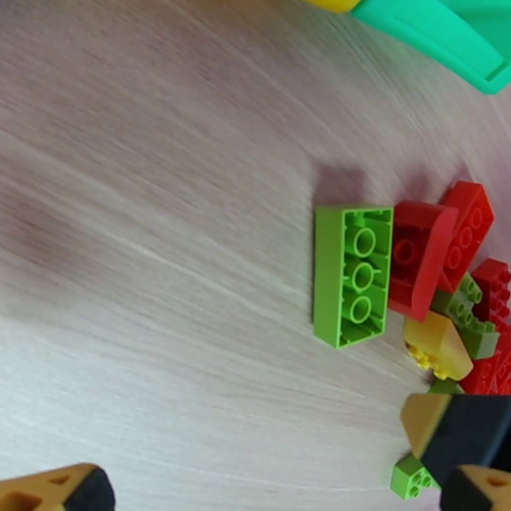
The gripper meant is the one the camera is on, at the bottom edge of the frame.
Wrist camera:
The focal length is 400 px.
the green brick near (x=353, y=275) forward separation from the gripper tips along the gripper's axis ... 10 centimeters
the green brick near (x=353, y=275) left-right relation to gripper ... right
